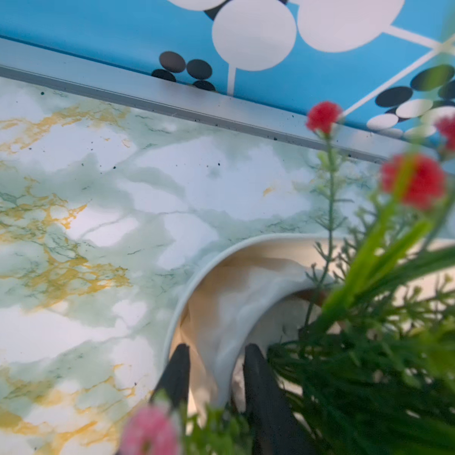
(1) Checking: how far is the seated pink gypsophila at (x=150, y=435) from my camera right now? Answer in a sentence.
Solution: The depth of the seated pink gypsophila at (x=150, y=435) is 5.7 centimetres.
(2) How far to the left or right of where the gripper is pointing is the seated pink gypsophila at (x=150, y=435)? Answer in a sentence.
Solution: The TCP must translate sideways to align with the seated pink gypsophila at (x=150, y=435), by 1.4 centimetres left.
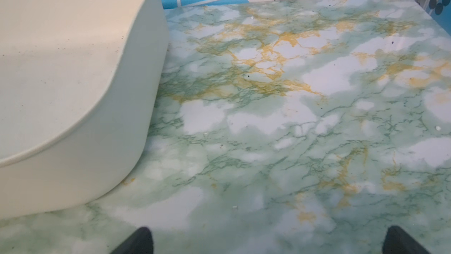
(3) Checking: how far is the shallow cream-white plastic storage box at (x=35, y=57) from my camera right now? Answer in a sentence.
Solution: The depth of the shallow cream-white plastic storage box at (x=35, y=57) is 30.6 centimetres.
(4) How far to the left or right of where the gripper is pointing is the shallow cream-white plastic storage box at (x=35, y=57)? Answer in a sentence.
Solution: The TCP must translate sideways to align with the shallow cream-white plastic storage box at (x=35, y=57), by 29.3 centimetres left.
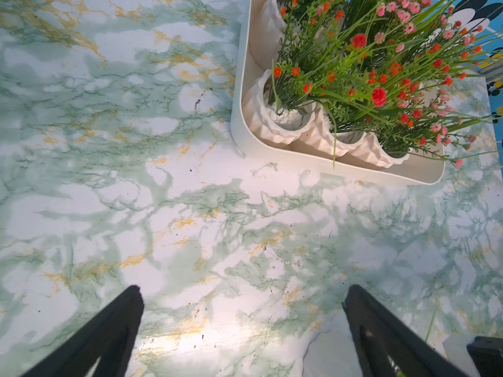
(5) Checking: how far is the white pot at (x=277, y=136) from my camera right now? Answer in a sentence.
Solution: The depth of the white pot at (x=277, y=136) is 26.3 centimetres.
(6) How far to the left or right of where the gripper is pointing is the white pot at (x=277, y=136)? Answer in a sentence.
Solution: The TCP must translate sideways to align with the white pot at (x=277, y=136), by 4.6 centimetres right.
